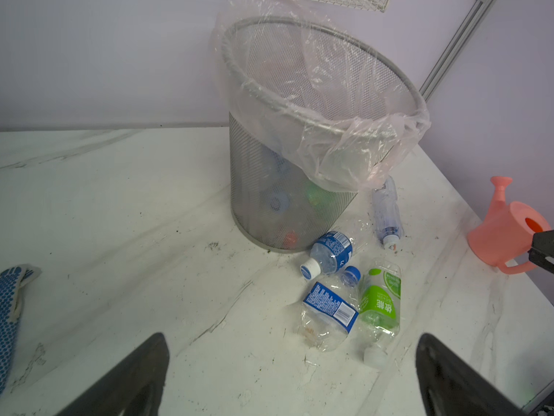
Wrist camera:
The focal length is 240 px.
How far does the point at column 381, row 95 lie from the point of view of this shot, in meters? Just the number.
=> 0.367
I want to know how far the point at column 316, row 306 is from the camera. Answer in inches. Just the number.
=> 15.6
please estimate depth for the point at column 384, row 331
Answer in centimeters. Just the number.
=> 37.3
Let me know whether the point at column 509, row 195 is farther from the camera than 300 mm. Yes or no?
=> yes
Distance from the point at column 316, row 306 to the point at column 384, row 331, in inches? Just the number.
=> 4.4
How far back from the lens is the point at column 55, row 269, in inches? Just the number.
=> 15.1
